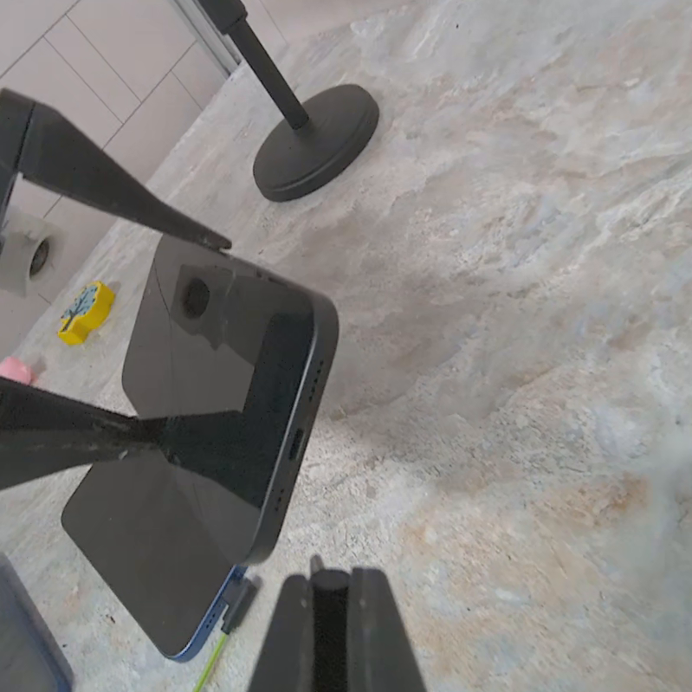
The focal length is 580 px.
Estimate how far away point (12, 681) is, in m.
0.299
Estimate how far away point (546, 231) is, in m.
0.291
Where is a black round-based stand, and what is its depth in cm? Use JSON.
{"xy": [301, 156], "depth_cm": 45.3}
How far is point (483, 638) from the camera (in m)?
0.196
